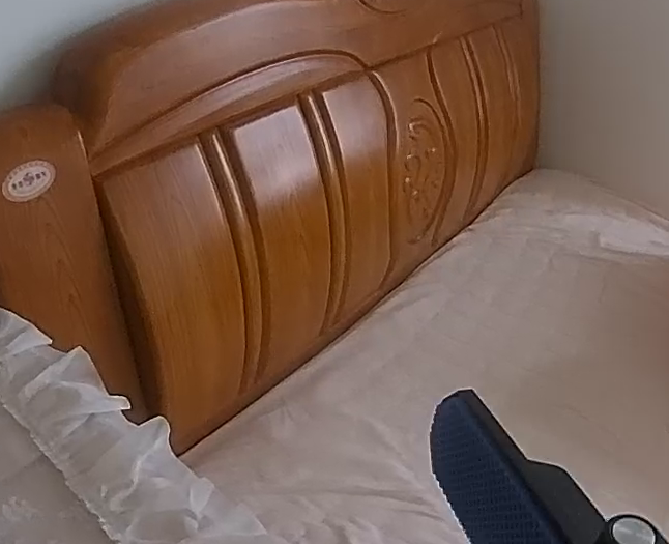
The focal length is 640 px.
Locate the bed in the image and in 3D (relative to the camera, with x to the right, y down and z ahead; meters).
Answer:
[531,367], at (0.360, 0.171, 1.102)

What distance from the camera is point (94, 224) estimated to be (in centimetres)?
64.9

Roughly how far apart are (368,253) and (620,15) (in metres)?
1.027

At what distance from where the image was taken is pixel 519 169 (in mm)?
1624

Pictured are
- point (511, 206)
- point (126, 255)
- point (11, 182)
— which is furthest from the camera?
point (511, 206)

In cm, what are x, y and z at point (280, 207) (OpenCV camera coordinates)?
(-7.2, -8.6, 84.9)

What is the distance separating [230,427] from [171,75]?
20.17 inches

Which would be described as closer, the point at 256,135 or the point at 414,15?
the point at 256,135

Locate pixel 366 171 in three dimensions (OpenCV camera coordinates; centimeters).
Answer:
(5.2, -15.5, 99.5)

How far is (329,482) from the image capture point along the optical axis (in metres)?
0.866

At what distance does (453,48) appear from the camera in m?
1.188

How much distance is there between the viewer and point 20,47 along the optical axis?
0.598 m

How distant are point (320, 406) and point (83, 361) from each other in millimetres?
483

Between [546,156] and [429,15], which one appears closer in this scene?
[429,15]

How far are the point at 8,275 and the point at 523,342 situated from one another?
89.5 centimetres

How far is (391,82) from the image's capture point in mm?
1032

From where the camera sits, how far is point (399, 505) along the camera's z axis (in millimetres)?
850

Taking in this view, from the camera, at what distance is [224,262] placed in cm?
78.5
